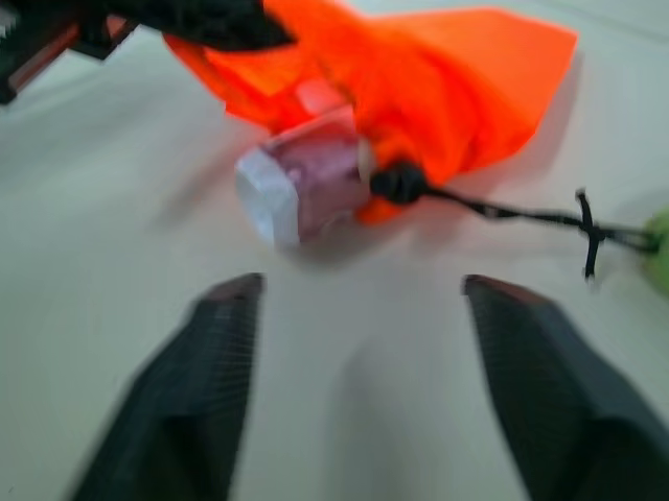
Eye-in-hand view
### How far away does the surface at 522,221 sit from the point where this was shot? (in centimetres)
15.7

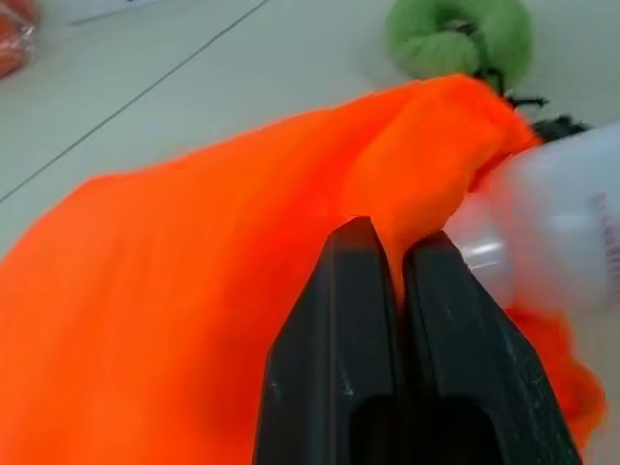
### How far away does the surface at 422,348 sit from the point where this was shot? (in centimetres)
6.7

